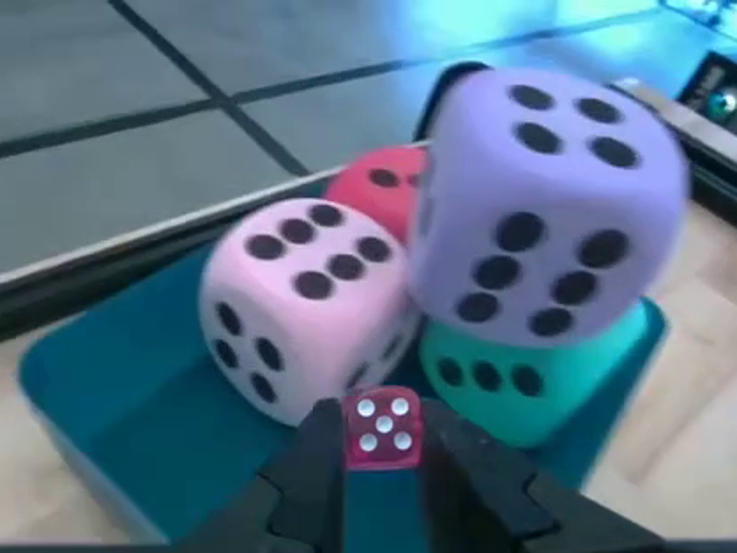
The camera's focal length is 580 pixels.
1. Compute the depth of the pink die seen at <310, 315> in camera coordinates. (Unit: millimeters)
About 224 millimeters.
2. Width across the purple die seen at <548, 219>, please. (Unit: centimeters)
Best guess: 8.5 centimeters.
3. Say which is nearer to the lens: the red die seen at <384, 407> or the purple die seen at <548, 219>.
The red die is closer to the camera.
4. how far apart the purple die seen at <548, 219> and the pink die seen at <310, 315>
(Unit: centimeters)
Roughly 9.3 centimeters in a straight line.
